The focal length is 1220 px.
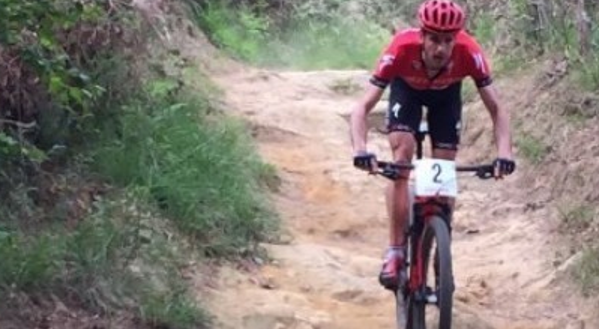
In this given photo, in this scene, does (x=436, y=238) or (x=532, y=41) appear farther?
(x=532, y=41)

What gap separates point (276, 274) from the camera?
718 cm

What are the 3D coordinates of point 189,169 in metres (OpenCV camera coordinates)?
(-0.69, 0.03, 7.70)

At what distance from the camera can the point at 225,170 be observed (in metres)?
8.23

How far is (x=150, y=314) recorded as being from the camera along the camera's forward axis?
19.1ft

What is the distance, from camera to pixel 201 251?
7.04 metres

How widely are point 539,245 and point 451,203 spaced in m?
2.51

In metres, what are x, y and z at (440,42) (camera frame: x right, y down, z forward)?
(0.64, -0.55, 5.48)

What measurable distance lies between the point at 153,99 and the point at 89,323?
3017 mm

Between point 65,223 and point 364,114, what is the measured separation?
1715 mm

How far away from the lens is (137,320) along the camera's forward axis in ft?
19.0

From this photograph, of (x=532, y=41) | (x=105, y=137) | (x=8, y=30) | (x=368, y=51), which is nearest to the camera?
(x=8, y=30)

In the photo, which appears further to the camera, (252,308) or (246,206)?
(246,206)

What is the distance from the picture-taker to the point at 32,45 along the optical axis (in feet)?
18.4

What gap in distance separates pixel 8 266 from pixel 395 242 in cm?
181

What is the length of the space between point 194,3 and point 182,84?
22.2 feet

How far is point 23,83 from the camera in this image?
6512mm

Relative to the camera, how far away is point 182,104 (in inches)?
339

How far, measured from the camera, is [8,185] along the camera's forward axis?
615cm

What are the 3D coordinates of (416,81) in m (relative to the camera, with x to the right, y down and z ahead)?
(0.56, -0.39, 5.75)

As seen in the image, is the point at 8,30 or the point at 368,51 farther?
the point at 368,51

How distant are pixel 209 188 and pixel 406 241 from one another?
204 cm

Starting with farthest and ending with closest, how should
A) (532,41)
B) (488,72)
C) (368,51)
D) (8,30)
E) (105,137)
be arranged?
(368,51) > (532,41) > (105,137) > (488,72) > (8,30)
